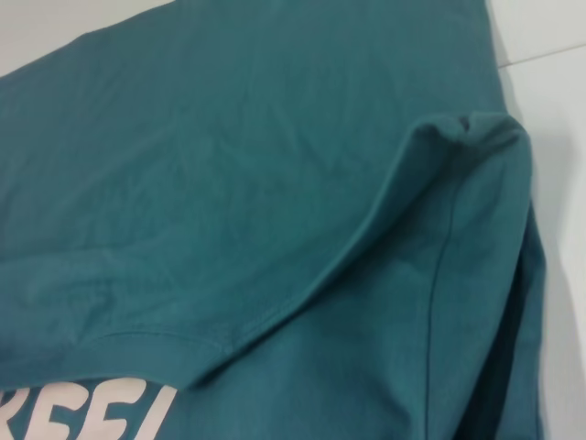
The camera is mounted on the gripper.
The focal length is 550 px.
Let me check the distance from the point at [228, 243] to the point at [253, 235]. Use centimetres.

1.6 centimetres

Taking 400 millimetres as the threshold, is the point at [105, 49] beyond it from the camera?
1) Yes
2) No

1) Yes

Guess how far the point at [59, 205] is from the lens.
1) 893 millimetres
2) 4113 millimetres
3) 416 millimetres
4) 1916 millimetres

3) 416 millimetres

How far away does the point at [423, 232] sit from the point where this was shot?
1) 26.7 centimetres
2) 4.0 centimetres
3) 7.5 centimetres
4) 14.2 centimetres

1) 26.7 centimetres

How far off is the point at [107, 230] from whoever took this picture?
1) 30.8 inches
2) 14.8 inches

2) 14.8 inches

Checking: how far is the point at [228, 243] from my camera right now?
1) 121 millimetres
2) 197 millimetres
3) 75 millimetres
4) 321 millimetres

4) 321 millimetres

